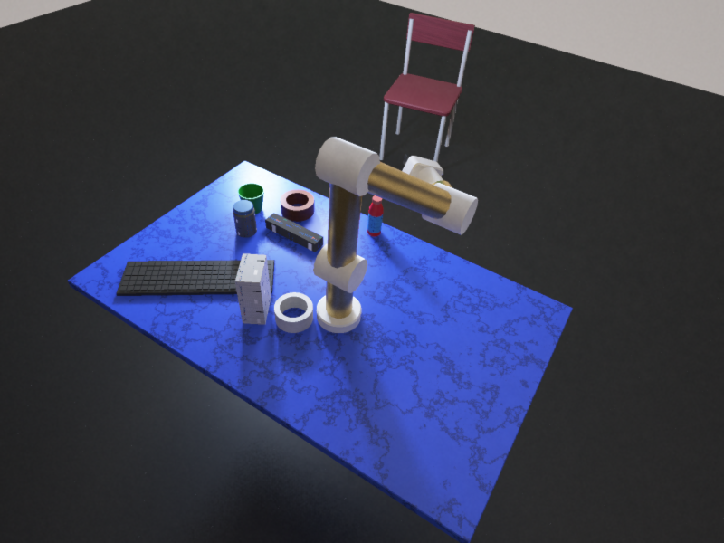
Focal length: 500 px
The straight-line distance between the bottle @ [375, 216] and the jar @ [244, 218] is 1.3 ft.
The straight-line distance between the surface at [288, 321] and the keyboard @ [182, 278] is 1.2 ft.
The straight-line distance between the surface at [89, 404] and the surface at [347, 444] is 4.9 ft.
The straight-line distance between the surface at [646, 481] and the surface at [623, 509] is 0.6 ft.
